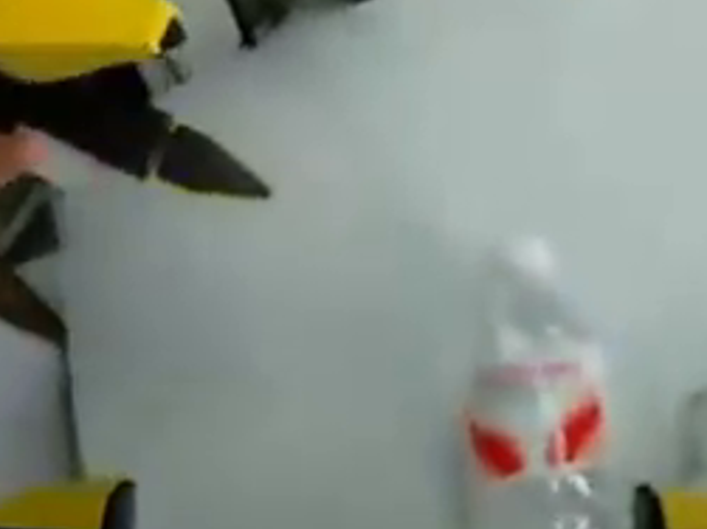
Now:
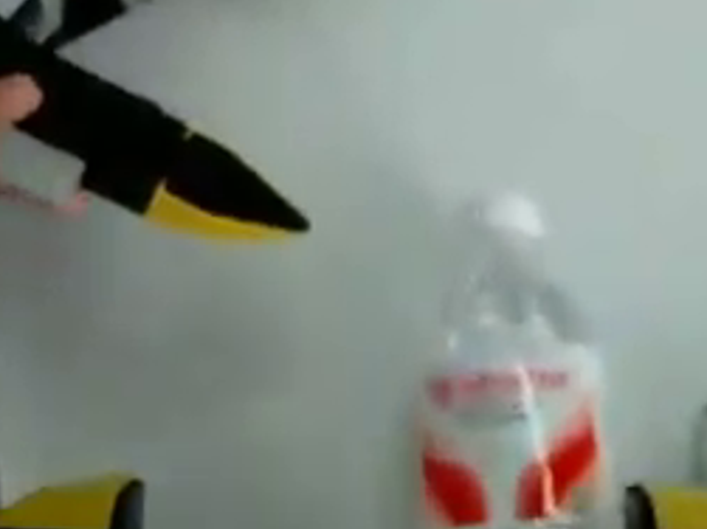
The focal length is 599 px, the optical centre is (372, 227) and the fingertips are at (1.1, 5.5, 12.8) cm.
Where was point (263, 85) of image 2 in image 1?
[300, 153]
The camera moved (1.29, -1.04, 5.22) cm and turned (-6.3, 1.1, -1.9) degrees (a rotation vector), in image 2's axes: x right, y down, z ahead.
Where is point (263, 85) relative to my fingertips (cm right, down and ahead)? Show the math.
In image 1: (300, 153)
Lens distortion: too large to triangulate
Estimated depth: about 33.8 cm
Right of the camera: about -6.4 cm
Down from the camera: about -8.3 cm
Offset = (right, down, depth) - fingertips = (-6.4, -8.3, 33.8) - (1.1, 5.5, 12.8) = (-7.5, -13.8, 21.0) cm
Between the fingers? no
